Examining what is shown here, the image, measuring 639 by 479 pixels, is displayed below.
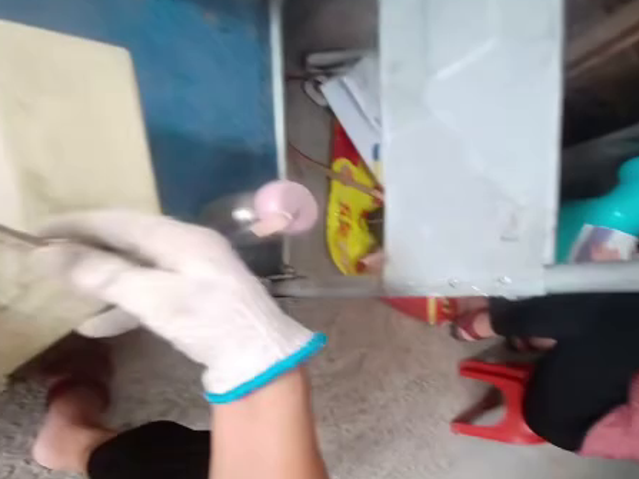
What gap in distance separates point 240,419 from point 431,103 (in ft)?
1.189

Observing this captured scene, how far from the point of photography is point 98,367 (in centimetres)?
58.3

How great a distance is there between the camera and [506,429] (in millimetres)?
1095

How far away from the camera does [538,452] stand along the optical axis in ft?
4.888

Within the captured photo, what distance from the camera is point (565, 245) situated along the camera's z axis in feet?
3.836

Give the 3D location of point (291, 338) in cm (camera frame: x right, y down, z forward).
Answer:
(-1.3, 6.0, 21.6)

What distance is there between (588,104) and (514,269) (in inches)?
43.43

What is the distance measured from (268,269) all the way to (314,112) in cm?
48.0

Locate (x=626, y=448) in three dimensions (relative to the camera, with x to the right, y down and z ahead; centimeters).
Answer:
(60.8, 54.7, 95.0)

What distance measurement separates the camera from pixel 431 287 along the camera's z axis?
424mm

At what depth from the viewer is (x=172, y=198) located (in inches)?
21.30

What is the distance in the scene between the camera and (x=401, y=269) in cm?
44.8

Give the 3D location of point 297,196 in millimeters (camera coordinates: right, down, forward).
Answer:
(-24, -50, 477)

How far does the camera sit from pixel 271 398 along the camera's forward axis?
0.720ft

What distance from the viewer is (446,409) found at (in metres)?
1.143
